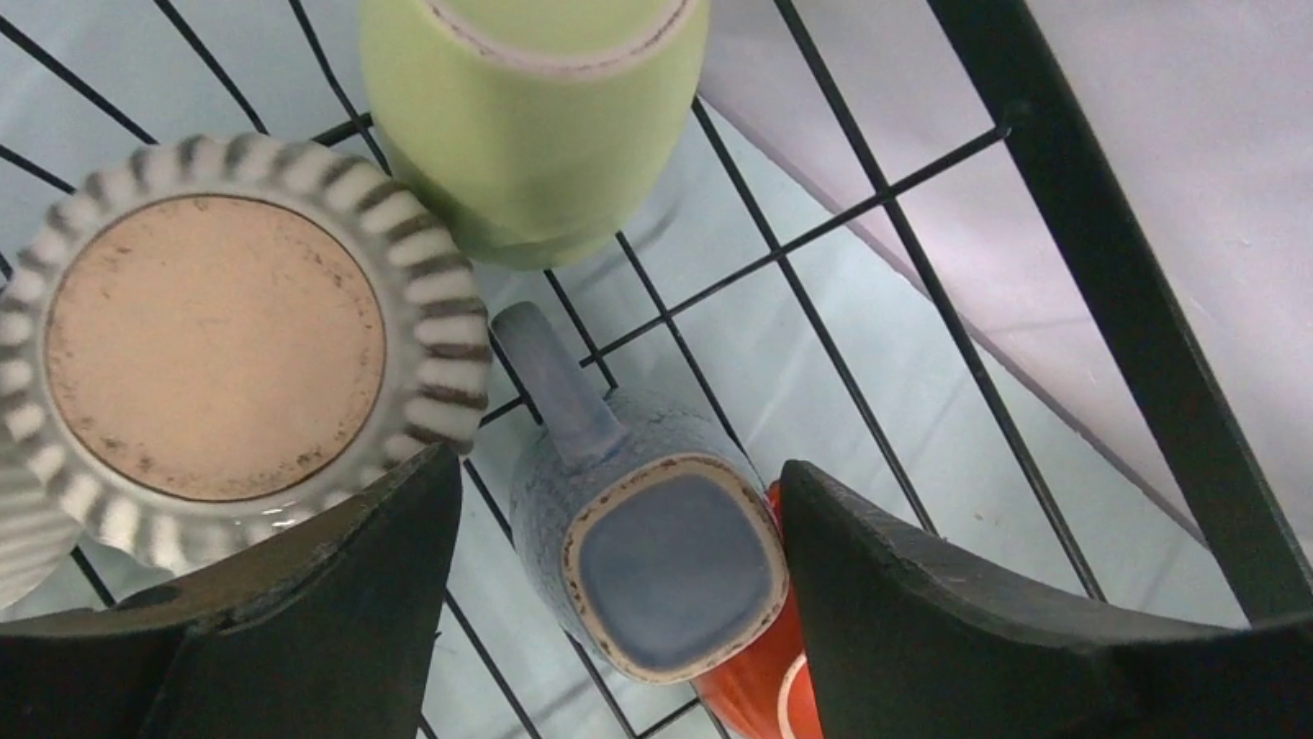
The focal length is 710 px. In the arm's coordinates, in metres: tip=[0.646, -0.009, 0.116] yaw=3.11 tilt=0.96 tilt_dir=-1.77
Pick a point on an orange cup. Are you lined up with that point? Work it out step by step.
Orange cup: at (755, 689)
Where the gripper would land if it went straight down: (615, 479)
Offset right in the picture ≈ 0.045 m
Offset up in the picture ≈ -0.057 m
Picture right, in the arm's axes = (cos(yaw), sin(yaw)) = (cos(3.11), sin(3.11)) = (-1.000, 0.032)
Picture up, in the arm's axes = (-sin(yaw), cos(yaw)) = (-0.032, -1.000)
Move = offset right · picture right + offset up · picture up = 0.045 · (-1.000, 0.032) + (-0.057) · (-0.032, -1.000) = (-0.043, 0.058) m
New position = tip + move = (0.646, -0.009) + (-0.043, 0.058) = (0.603, 0.049) m
Length of the move = √((-0.043)² + 0.058²) = 0.072 m
Lined up (within 0.02 m)? 0.072 ≥ 0.02, so no
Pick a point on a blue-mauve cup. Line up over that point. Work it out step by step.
Blue-mauve cup: at (645, 533)
Where the gripper would land if it went straight down: (615, 479)
Offset right in the picture ≈ 0.004 m
Offset up in the picture ≈ -0.010 m
Picture right, in the arm's axes = (cos(yaw), sin(yaw)) = (cos(3.11), sin(3.11)) = (-1.000, 0.032)
Picture up, in the arm's axes = (-sin(yaw), cos(yaw)) = (-0.032, -1.000)
Move = offset right · picture right + offset up · picture up = 0.004 · (-1.000, 0.032) + (-0.010) · (-0.032, -1.000) = (-0.004, 0.010) m
New position = tip + move = (0.646, -0.009) + (-0.004, 0.010) = (0.642, 0.001) m
Length of the move = √((-0.004)² + 0.010²) = 0.011 m
Already lined up (within 0.02 m)? 0.011 < 0.02, so yes
